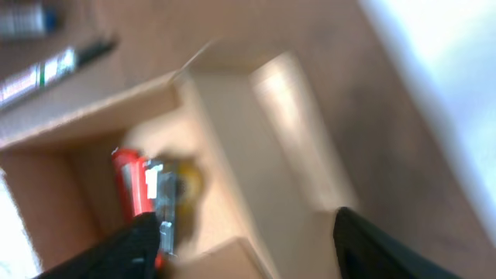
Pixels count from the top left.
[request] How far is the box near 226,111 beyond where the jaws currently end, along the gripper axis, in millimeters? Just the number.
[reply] 163
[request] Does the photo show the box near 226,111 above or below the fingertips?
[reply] above
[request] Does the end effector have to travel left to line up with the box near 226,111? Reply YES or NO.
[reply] YES
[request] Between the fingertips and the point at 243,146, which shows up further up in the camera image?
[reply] the point at 243,146
